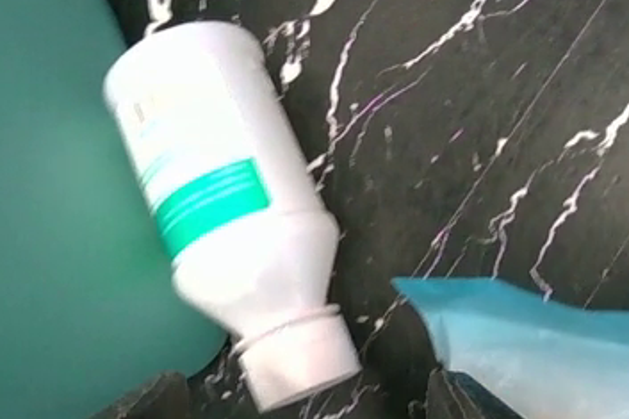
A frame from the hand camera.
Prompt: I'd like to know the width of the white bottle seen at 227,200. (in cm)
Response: 4.0 cm.

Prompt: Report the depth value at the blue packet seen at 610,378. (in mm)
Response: 143 mm.

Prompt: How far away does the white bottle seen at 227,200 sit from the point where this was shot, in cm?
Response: 17.1 cm.

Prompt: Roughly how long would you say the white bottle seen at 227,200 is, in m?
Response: 0.100 m.

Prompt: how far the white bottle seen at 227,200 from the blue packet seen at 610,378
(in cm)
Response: 9.7 cm.

